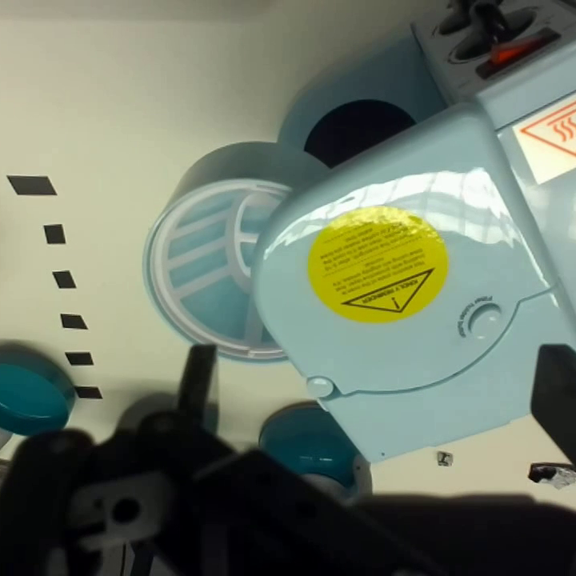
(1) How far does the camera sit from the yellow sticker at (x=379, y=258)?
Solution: about 0.272m
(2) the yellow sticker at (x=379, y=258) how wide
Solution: about 0.064m
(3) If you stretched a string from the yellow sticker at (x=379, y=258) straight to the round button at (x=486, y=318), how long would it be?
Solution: about 0.061m
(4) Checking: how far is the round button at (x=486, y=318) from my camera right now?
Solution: about 0.281m
